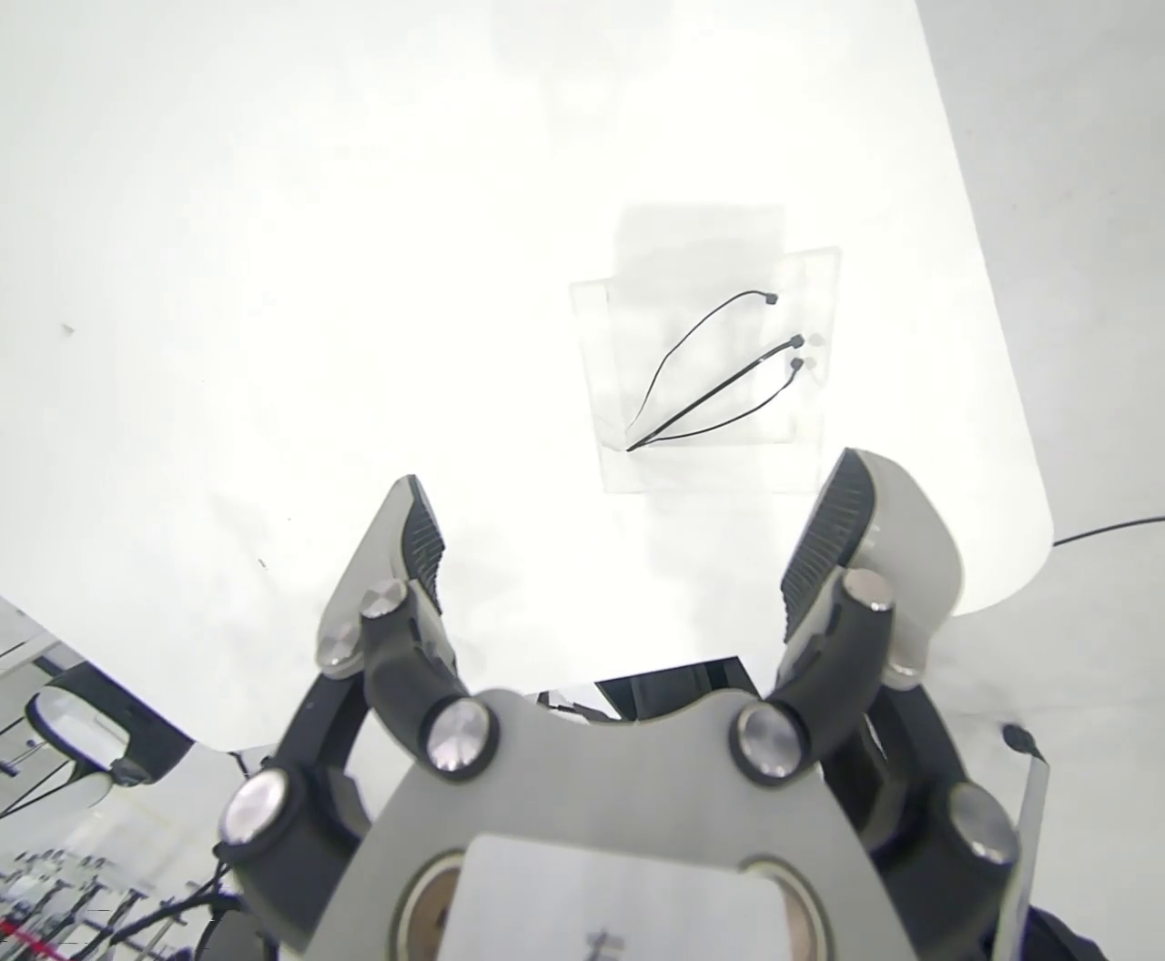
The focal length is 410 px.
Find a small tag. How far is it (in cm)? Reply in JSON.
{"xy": [528, 899], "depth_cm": 4.4}
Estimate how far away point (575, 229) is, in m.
0.183
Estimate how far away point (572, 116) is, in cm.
16.5
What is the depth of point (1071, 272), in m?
0.688
